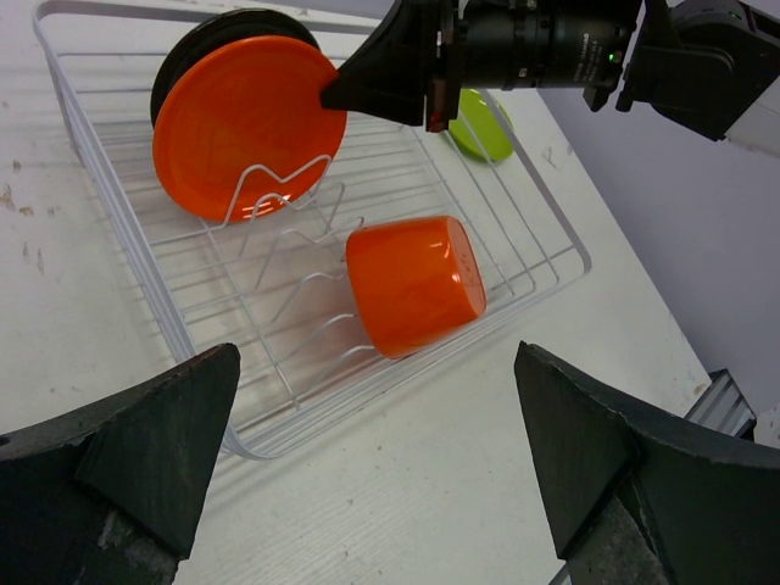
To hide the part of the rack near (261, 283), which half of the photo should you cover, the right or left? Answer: left
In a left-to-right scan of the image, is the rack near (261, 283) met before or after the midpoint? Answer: before
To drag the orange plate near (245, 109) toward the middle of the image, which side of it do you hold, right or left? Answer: right
